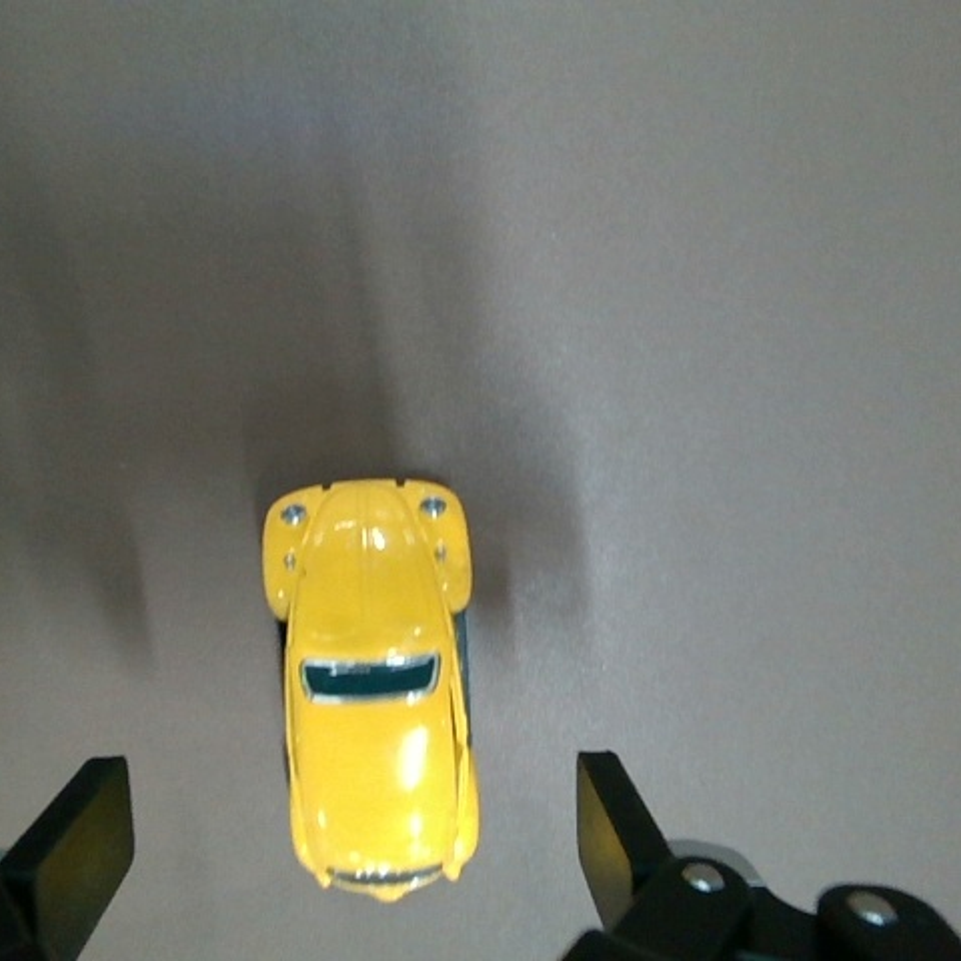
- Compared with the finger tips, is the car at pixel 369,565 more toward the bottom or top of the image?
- Top
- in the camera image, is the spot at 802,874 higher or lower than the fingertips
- Lower
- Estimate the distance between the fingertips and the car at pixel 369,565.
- Approximately 4.5 centimetres
